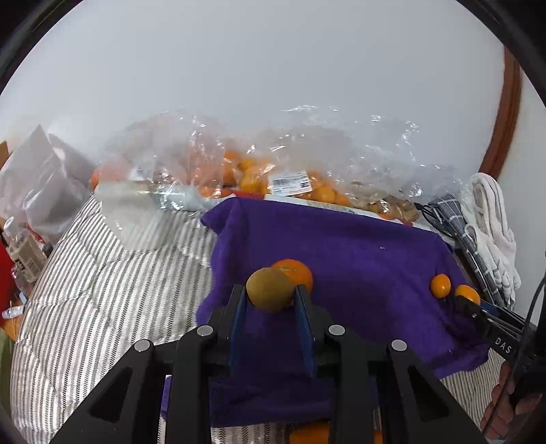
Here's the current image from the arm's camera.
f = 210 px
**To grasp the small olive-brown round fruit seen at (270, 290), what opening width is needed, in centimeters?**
about 2.5 cm

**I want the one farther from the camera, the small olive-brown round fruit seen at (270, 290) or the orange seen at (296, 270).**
the orange

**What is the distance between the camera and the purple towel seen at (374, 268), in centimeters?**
about 23.2 cm

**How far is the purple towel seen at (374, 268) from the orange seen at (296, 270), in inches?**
about 4.8 in

